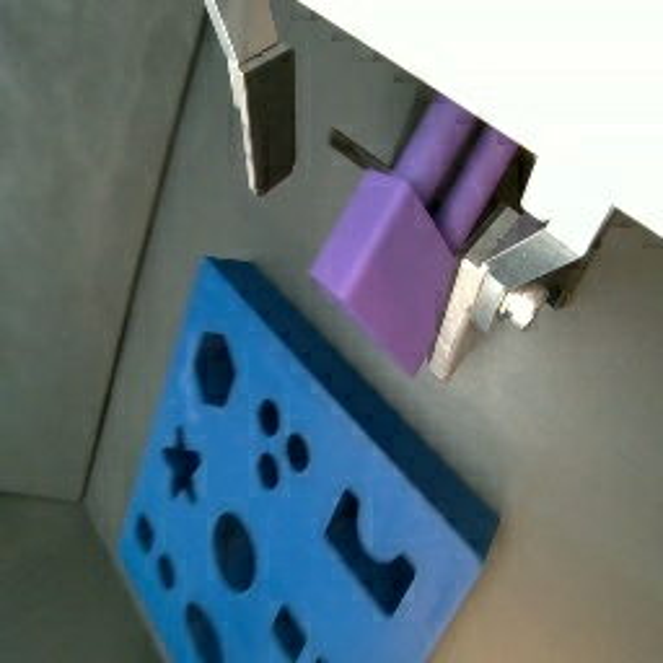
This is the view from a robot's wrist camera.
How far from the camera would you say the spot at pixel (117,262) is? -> Around 15.7in.
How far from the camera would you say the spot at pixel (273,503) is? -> Around 10.4in.
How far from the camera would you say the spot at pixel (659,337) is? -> Around 7.6in.
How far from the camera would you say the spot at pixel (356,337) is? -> Around 11.1in.
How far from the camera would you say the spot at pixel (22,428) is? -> Around 17.3in.
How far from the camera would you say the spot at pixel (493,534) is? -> Around 8.6in.
